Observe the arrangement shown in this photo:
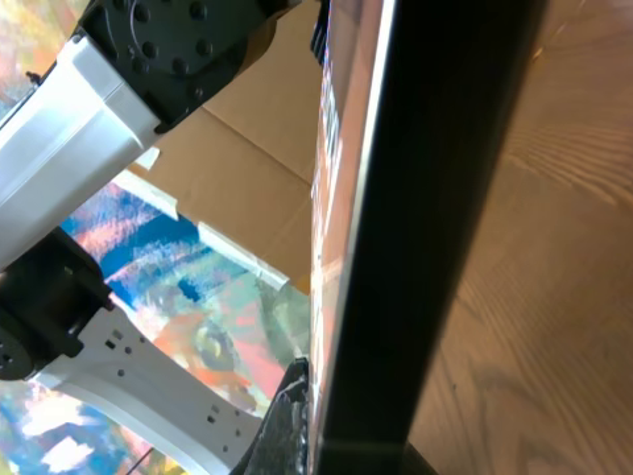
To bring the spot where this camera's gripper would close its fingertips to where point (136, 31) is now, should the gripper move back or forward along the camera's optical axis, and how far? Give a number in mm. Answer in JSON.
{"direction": "forward", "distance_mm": 104}

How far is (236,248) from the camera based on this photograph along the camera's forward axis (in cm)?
91.9

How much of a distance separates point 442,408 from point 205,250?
24.33 inches

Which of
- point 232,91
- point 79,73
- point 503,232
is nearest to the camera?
point 79,73

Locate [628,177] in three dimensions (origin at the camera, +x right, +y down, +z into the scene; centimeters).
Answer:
(31.6, -6.1, 43.0)

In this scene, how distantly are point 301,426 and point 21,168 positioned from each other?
0.248 meters

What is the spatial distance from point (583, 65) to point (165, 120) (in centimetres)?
65.1

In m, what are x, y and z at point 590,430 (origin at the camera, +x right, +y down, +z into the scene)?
(0.205, 0.144, 0.318)

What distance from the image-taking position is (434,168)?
50 mm

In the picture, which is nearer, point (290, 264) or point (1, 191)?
point (1, 191)

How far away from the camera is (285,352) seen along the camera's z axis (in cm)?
102.3

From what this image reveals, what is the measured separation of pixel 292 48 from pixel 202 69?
64.2 centimetres

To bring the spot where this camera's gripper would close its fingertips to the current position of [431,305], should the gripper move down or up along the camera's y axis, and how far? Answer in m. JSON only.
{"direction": "up", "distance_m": 0.025}

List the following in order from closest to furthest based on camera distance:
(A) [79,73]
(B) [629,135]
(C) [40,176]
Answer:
(A) [79,73], (C) [40,176], (B) [629,135]

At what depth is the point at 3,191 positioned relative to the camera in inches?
9.79

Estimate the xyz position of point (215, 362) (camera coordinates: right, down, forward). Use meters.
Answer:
(-0.242, 0.299, 1.027)

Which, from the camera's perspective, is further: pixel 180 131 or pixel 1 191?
pixel 180 131

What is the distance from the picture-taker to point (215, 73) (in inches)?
8.31

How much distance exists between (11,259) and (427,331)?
0.307 metres

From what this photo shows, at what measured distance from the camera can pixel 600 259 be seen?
0.400 metres

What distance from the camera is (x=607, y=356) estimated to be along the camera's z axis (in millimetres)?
340

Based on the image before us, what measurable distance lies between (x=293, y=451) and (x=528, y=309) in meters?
0.441

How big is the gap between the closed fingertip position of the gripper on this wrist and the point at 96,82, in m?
0.196

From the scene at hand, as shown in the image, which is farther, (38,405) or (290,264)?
(38,405)

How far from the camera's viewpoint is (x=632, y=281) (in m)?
0.360

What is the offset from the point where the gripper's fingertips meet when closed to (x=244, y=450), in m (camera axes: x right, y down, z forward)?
(-0.063, 0.156, 0.286)

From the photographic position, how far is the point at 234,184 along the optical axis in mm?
872
